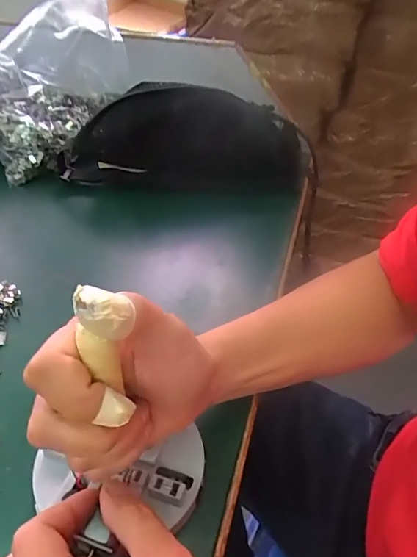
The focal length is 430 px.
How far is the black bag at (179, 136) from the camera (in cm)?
53.7
